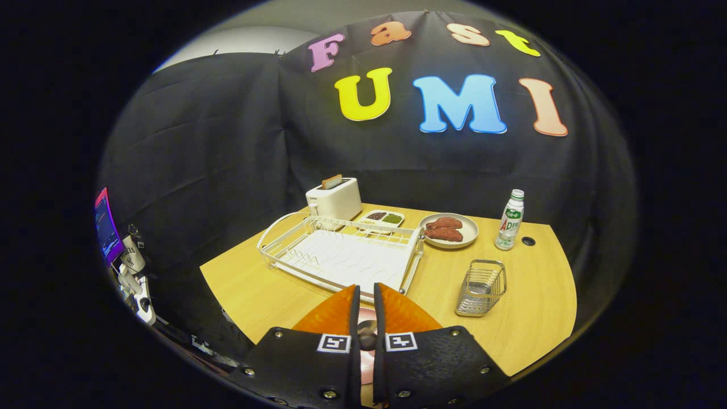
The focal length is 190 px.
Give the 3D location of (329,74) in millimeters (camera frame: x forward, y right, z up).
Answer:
(722, -216, 854)

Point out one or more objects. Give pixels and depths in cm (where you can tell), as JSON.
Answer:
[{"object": "green-capped bottle", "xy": [510, 220], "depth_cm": 39.7}, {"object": "metal basket", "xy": [481, 287], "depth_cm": 31.0}, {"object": "small divided tray", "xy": [383, 218], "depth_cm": 71.8}, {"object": "grey dish", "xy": [470, 231], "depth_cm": 55.1}, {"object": "wooden table", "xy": [534, 318]}, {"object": "white wire dish rack", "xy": [341, 255]}]

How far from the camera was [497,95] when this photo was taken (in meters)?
0.433

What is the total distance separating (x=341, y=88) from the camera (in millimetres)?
740

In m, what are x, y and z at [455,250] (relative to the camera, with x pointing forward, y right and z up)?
(0.493, 0.253, -0.128)

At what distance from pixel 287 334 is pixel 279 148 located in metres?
1.195

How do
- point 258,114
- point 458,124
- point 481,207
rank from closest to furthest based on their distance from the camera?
point 458,124 → point 481,207 → point 258,114

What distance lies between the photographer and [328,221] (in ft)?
2.092

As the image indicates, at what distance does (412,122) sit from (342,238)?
1.949 feet

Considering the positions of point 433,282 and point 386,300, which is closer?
point 386,300

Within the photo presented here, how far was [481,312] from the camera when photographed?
247 mm

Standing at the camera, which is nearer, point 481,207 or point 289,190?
point 481,207

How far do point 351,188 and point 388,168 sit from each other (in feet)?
0.686

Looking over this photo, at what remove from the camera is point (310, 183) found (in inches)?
42.41

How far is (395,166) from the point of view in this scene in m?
0.800

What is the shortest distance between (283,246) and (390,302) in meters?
0.563

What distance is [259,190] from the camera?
947 mm

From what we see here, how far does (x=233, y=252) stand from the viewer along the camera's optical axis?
0.546m
